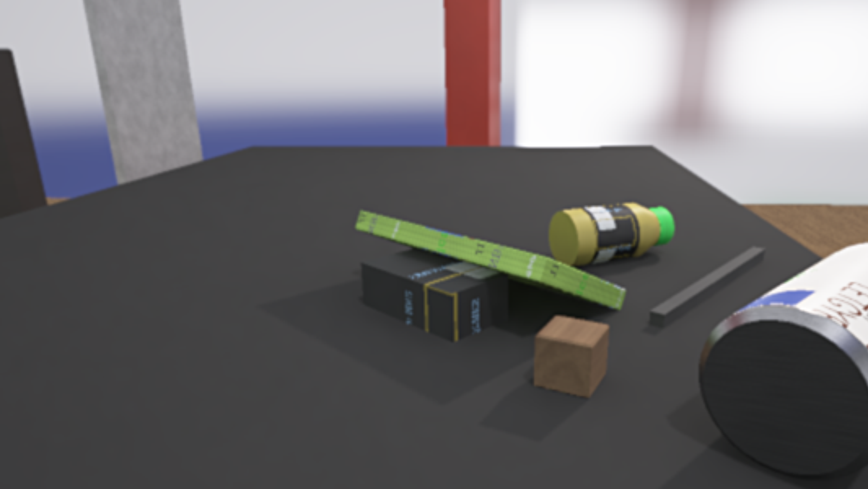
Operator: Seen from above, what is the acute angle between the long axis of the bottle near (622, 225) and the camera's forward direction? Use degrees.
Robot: 70 degrees
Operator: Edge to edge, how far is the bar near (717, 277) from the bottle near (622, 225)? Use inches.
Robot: 2.0 inches
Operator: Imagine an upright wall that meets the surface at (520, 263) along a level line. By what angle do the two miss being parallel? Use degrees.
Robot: 26 degrees
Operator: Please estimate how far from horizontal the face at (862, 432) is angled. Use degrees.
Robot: 90 degrees
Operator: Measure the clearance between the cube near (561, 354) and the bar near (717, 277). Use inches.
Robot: 2.9 inches
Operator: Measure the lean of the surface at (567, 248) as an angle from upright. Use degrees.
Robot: 0 degrees
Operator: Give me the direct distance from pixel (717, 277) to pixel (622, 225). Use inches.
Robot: 3.1 inches
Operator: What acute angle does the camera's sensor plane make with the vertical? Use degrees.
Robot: 16 degrees
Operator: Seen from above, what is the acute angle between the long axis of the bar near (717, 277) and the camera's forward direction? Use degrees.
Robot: 45 degrees
